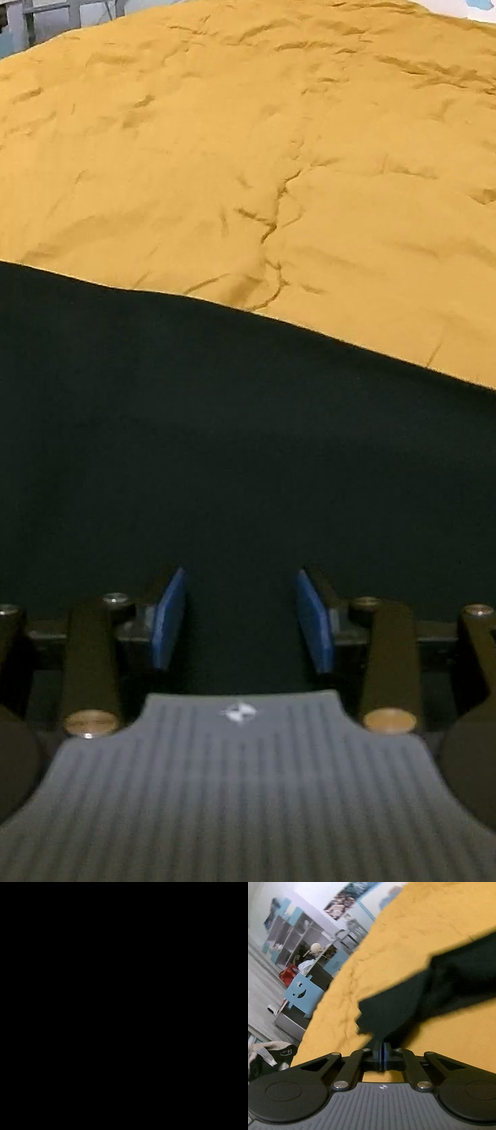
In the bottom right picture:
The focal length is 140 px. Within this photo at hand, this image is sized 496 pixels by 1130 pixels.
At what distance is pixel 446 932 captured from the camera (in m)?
0.310

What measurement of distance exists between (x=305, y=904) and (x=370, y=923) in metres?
1.011

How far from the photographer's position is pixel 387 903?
1087 millimetres

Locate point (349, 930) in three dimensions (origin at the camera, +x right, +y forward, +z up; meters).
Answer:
(-0.264, 1.446, 0.852)

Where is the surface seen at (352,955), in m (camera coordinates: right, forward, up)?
(-0.090, 0.625, 0.230)

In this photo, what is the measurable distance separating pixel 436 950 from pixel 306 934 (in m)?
2.140

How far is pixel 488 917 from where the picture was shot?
0.217m

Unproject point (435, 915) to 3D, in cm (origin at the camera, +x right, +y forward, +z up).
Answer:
(24.6, 44.7, 36.6)

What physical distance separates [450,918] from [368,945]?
0.376m

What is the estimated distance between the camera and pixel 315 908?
5.291 feet

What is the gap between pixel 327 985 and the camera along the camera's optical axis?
6.394 ft

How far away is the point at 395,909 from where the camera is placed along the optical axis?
0.872m

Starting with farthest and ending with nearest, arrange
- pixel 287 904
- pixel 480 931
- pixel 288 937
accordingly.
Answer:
pixel 288 937 > pixel 287 904 > pixel 480 931

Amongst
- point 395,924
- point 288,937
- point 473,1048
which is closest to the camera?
point 473,1048

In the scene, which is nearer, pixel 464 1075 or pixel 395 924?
pixel 464 1075

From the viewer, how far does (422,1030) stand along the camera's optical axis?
7.30 inches

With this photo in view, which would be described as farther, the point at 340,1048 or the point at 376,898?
the point at 376,898

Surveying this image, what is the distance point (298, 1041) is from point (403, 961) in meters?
2.019

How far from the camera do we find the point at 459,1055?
0.124 m

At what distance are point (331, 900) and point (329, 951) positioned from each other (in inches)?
29.98

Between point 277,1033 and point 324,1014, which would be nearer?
point 324,1014

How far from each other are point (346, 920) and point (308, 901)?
70.7 centimetres

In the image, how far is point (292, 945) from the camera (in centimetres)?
193.7
